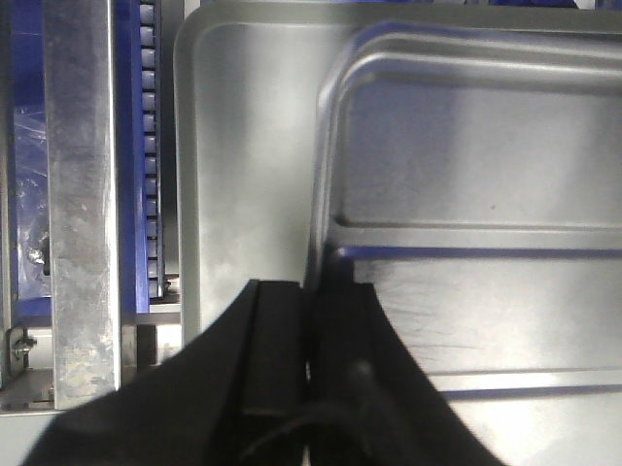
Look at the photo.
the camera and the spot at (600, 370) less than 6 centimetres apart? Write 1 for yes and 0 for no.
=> 0
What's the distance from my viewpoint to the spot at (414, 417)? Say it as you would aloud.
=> Seven centimetres
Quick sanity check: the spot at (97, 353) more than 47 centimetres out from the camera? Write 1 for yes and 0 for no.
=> 0
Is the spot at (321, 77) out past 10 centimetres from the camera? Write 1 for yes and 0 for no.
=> 1
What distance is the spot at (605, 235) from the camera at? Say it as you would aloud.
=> Fourteen centimetres
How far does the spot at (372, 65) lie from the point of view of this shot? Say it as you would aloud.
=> Twelve centimetres
